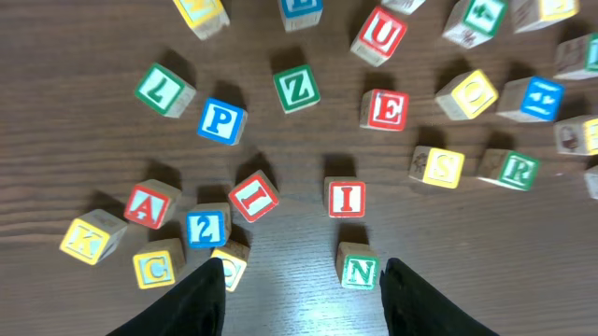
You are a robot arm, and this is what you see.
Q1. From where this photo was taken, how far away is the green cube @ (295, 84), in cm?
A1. 23.7 centimeters

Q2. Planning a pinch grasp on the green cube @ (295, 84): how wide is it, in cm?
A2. 3.1 centimeters

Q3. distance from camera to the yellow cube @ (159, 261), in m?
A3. 0.247 meters

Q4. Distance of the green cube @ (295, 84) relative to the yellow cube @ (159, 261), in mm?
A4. 181 millimeters

